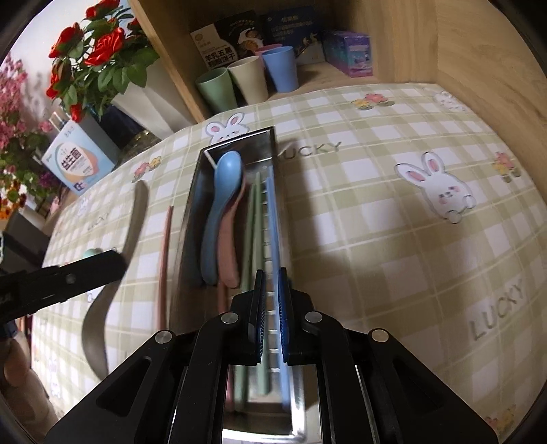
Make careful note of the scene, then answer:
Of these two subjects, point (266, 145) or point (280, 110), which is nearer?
point (266, 145)

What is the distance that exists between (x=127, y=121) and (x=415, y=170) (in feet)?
2.560

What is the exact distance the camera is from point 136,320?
0.617 ft

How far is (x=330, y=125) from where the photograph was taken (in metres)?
0.266

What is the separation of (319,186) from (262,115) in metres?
0.201

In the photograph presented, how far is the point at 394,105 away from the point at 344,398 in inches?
14.98

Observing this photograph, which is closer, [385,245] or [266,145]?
[385,245]

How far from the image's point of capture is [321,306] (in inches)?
5.96

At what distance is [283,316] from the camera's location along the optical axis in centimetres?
8.1

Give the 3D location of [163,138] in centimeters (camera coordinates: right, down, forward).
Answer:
(-25.2, -21.0, 42.4)

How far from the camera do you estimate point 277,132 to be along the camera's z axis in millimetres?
288

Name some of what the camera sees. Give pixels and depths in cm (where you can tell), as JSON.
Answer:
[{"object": "tray", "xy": [191, 191], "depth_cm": 20.5}, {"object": "blue box", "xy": [79, 161]}, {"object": "blue spoon", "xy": [222, 191], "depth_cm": 21.9}, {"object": "pink spoon", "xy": [229, 246], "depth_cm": 18.3}, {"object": "blue chopstick", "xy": [274, 222]}]

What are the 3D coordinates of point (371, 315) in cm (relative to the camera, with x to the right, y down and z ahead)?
(7.6, 6.7, 13.5)

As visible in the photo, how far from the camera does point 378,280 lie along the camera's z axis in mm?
147

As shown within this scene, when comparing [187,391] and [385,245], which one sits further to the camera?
[385,245]

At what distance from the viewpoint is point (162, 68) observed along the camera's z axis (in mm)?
264

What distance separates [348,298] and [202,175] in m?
0.193

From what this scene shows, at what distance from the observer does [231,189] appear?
0.217 metres
